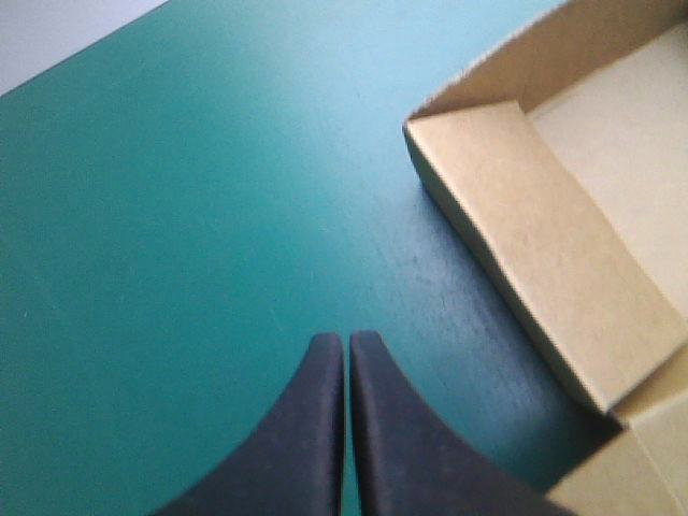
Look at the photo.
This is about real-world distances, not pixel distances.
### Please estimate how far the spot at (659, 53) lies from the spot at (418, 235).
Approximately 8.4 inches

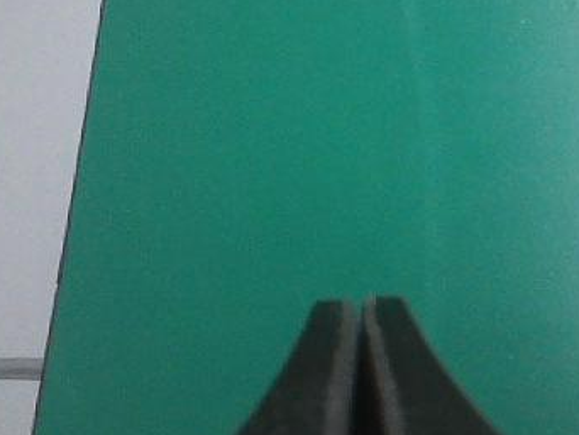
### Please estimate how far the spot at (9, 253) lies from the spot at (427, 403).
Approximately 16.5 inches

